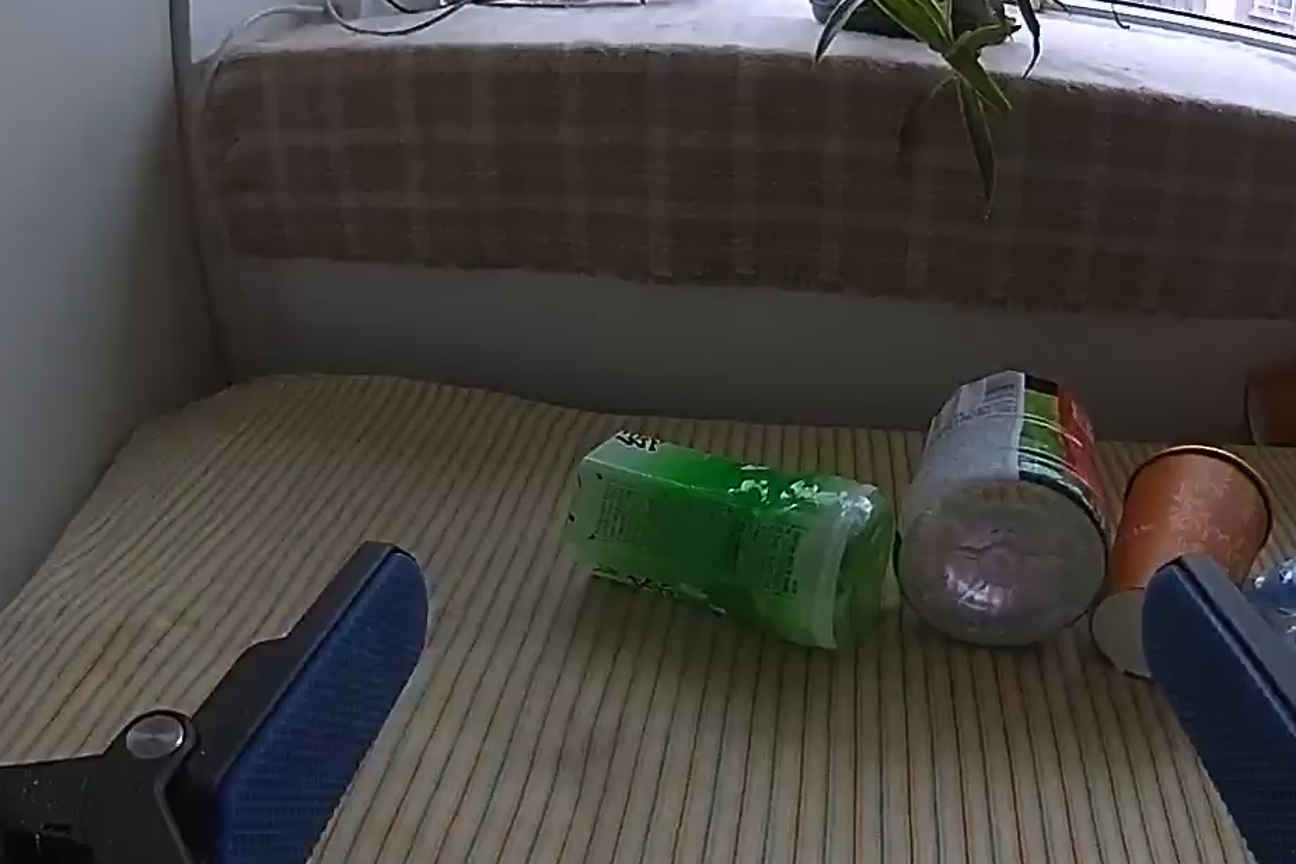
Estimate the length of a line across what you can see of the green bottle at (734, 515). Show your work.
Real span: about 5.6 cm
Edge pixels: (714, 609), (745, 464)
Span in the image = sqrt((745 - 714)^2 + (609 - 464)^2) = 148 px
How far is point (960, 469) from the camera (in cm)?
30.4
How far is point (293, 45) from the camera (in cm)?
44.3
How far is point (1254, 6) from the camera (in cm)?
112.7
